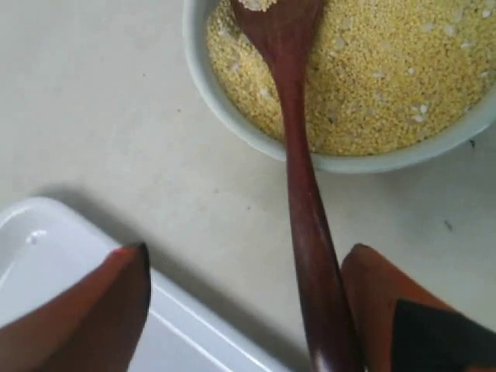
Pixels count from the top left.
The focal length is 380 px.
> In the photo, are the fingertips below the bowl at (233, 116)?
Yes.
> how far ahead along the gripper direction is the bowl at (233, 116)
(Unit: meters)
0.037 meters.
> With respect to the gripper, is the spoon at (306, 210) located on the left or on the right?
Right.
